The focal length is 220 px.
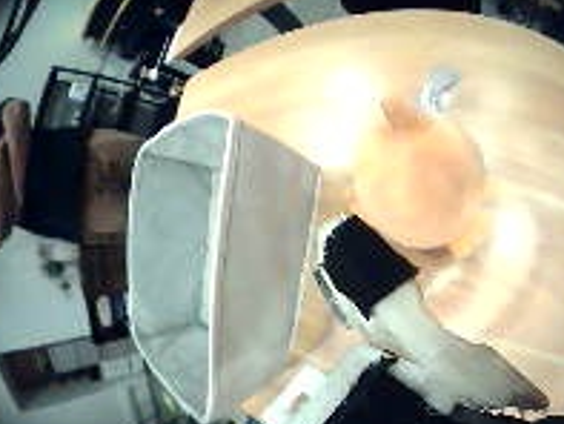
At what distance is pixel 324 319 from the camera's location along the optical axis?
0.266 meters

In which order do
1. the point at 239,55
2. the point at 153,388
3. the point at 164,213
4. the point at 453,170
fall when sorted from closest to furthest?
1. the point at 453,170
2. the point at 164,213
3. the point at 239,55
4. the point at 153,388

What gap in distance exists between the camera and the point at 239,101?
409mm

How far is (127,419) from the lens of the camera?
1953 millimetres

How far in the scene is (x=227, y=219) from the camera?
0.558 ft

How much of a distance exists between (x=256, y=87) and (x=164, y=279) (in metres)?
0.388

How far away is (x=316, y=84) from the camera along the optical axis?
31.3 centimetres

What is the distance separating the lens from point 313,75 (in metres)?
0.317

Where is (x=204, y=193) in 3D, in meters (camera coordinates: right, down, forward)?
(-0.145, -0.038, 0.401)

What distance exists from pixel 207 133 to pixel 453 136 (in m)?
0.237

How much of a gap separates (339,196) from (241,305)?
0.583 feet

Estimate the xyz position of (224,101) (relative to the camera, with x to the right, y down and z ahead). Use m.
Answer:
(-0.118, -0.238, 0.437)

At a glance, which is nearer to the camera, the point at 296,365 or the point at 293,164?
the point at 293,164

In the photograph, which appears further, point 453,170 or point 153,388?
point 153,388

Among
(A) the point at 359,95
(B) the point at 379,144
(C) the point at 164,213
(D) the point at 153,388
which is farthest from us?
(D) the point at 153,388

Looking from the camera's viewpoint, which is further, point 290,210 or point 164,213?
point 164,213

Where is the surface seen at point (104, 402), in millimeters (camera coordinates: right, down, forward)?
(-2662, 2664, 1756)

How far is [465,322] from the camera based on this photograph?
0.170 m

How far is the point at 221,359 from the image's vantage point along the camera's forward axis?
174 millimetres

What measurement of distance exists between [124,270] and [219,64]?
7.554ft

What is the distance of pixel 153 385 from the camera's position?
235.6 cm

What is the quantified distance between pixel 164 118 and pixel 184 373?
105.96 inches

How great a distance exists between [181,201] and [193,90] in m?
0.356
